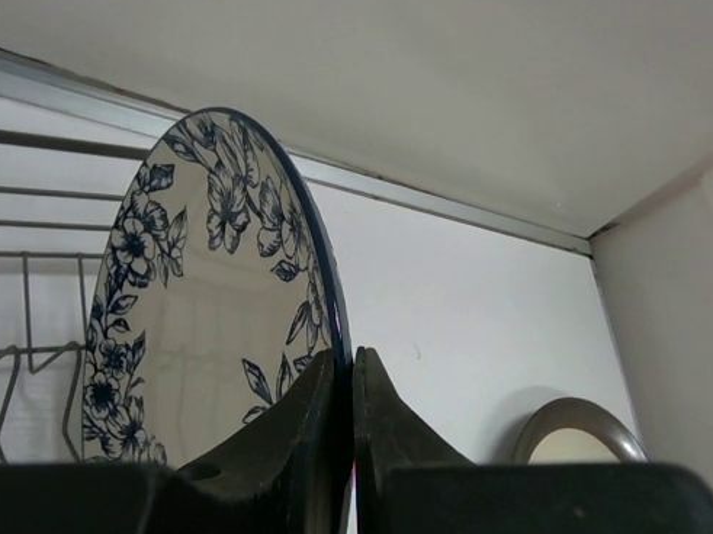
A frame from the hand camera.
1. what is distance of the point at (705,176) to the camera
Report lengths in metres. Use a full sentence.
Measured from the camera, the point at (705,176) is 0.664 metres away.
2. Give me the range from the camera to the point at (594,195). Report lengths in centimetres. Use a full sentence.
The camera sees the point at (594,195) at a depth of 69.2 centimetres.
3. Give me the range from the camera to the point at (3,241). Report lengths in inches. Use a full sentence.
The distance between the lens and the point at (3,241) is 14.6 inches.
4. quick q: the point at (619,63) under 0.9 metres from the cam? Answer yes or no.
yes
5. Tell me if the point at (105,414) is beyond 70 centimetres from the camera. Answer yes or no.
no
